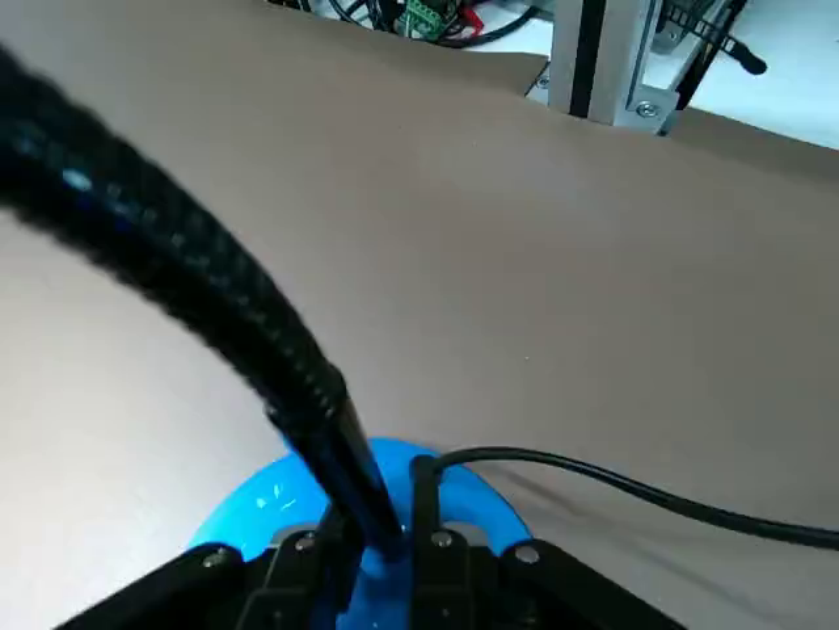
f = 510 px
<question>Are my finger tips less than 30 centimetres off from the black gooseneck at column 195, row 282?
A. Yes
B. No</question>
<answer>A.</answer>
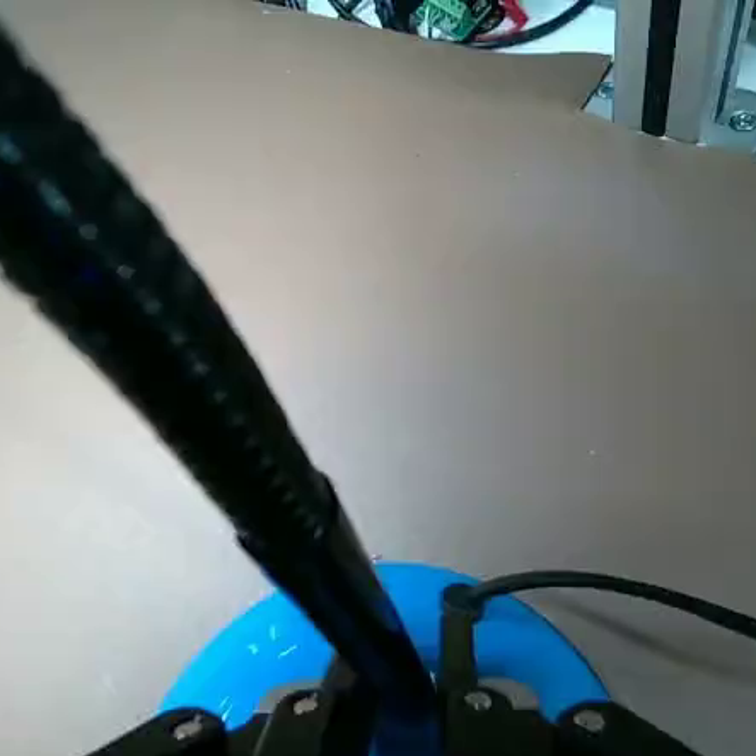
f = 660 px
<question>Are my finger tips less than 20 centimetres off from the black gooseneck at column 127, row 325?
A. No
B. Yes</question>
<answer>B.</answer>
